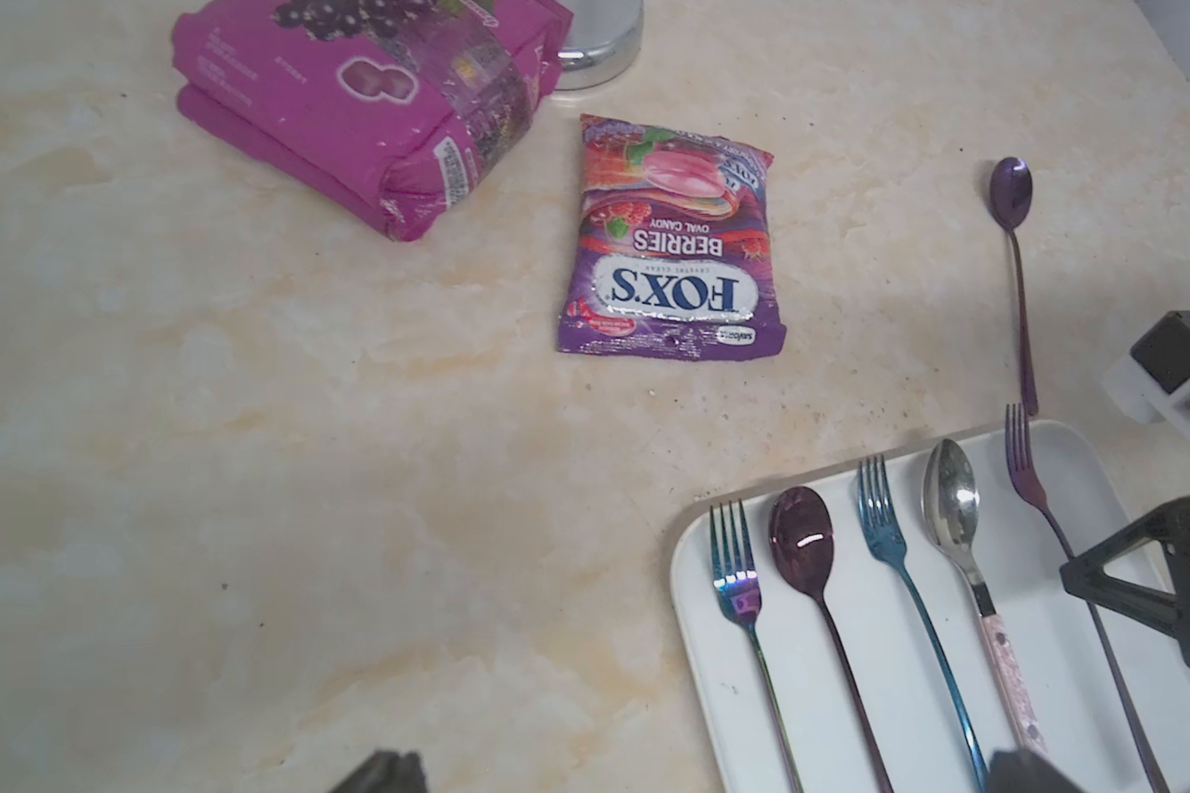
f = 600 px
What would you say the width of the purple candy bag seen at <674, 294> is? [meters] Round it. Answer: Probably around 0.11 meters.
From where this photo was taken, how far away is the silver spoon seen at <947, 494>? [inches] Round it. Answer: The camera is 13 inches from the silver spoon seen at <947, 494>.
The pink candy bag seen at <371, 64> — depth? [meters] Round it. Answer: Roughly 0.29 meters from the viewpoint.
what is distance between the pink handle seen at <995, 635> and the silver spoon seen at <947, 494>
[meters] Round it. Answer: Approximately 0.07 meters.
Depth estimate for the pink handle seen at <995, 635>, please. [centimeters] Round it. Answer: 33 centimeters, roughly.
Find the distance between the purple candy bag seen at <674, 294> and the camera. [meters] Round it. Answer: Depth: 0.34 meters.
